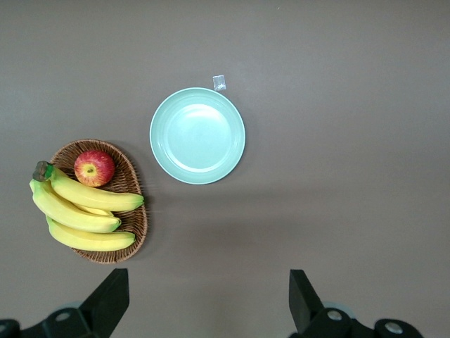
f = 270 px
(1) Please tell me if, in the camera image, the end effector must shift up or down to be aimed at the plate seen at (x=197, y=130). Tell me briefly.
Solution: Move up in the image.
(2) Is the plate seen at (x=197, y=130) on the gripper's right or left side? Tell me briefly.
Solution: Left, that's it.
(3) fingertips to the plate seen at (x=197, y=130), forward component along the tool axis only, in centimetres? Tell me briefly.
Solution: 42.5 cm or so.
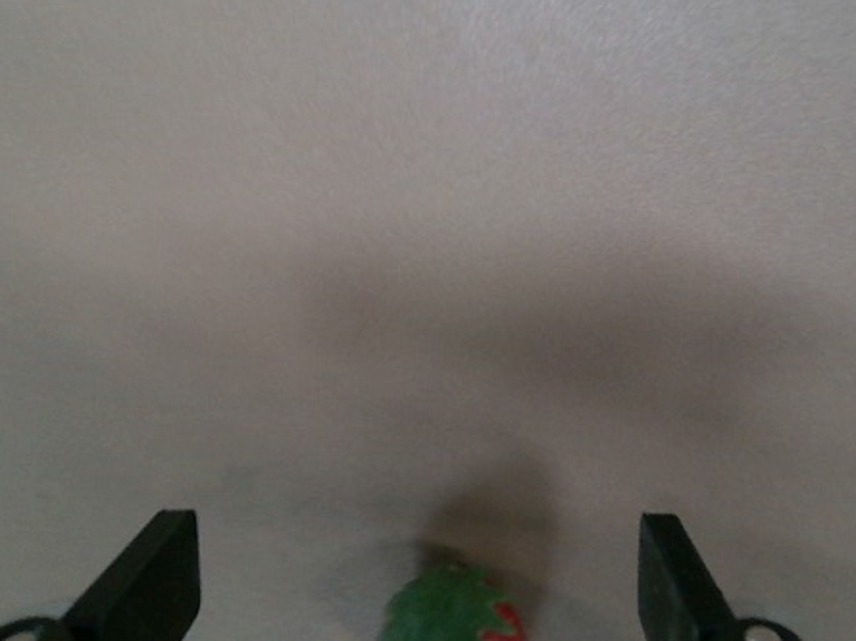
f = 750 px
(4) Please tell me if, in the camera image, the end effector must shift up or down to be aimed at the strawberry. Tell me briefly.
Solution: Move down in the image.
